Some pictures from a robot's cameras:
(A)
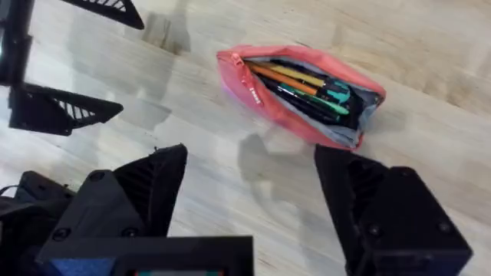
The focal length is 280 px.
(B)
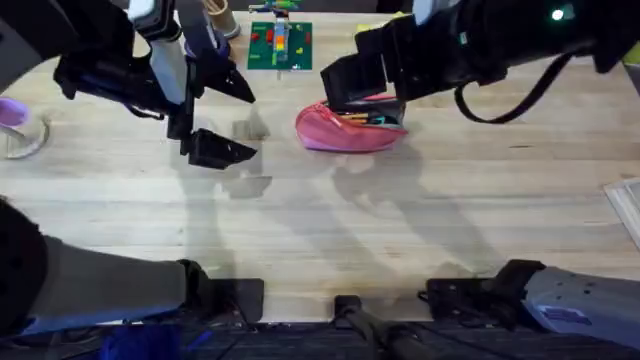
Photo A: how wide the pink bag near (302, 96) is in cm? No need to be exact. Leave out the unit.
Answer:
10
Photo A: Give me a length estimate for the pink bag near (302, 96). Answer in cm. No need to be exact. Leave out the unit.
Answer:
21
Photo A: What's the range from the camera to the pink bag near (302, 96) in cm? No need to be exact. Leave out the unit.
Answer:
39
